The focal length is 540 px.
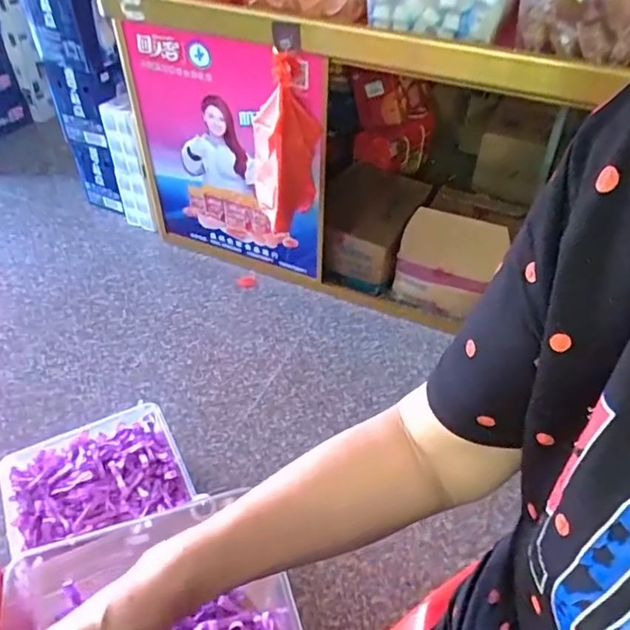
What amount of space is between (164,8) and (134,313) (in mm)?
808

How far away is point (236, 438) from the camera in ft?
4.111

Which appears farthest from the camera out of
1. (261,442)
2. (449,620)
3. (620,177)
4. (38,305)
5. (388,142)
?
(388,142)

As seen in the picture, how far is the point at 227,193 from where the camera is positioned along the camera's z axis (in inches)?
63.85

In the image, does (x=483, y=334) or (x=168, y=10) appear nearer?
(x=483, y=334)

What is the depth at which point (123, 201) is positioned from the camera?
1923mm

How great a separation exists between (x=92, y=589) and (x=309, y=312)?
3.213ft

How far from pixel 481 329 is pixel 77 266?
167.9 cm

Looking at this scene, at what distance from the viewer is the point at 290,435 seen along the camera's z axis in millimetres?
1258

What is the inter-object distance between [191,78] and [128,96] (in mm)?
363

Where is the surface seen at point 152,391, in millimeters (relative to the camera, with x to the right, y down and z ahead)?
(-406, 191, 1355)

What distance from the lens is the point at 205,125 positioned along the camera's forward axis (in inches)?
57.81

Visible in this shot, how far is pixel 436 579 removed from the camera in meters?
1.032

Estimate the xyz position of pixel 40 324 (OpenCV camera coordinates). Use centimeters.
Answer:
(-78.1, 2.6, 154.3)

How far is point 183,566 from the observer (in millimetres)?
326

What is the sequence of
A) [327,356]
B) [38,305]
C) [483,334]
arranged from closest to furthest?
[483,334]
[327,356]
[38,305]

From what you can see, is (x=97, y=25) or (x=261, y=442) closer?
(x=261, y=442)

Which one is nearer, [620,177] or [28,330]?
[620,177]

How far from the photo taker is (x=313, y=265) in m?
1.616

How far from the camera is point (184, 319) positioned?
154.2 cm

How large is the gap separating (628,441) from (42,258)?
188.1 centimetres

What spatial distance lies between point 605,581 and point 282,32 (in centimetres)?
126.6

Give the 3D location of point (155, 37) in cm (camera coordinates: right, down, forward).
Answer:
(-39.9, -69.6, 135.9)
